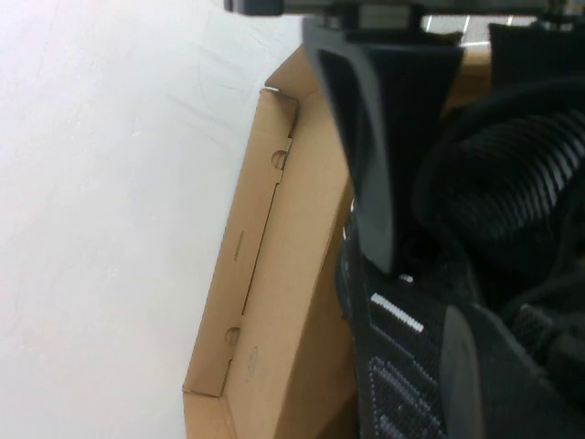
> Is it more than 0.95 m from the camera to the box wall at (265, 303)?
No
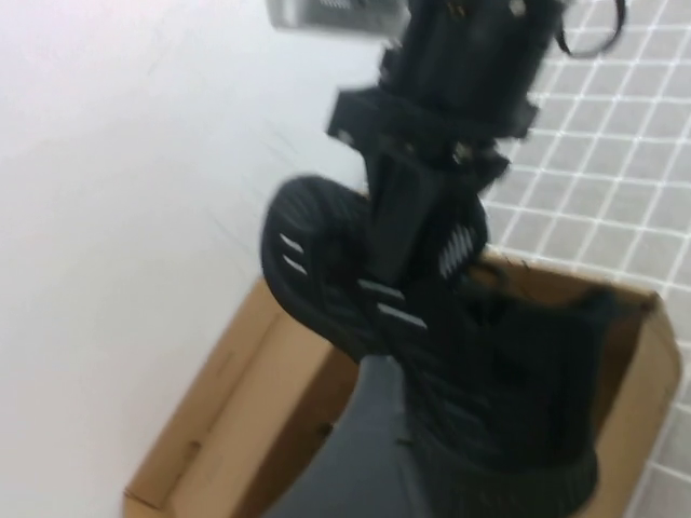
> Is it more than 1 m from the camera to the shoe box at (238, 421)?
No
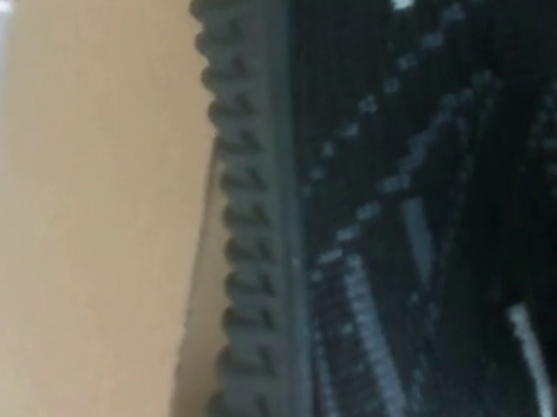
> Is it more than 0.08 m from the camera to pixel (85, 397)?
Yes
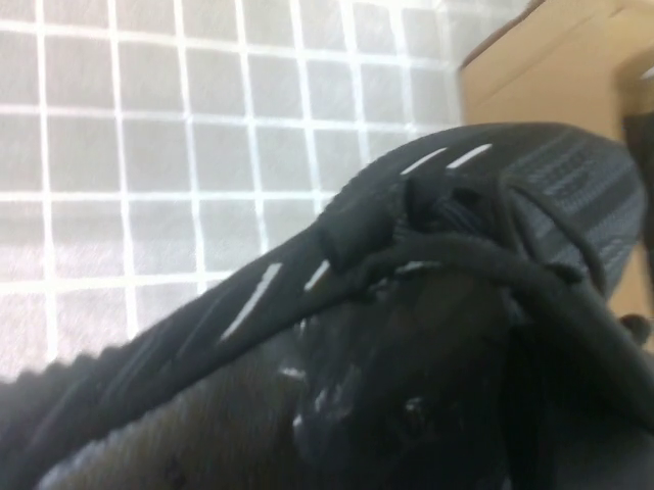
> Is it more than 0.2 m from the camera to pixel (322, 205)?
Yes
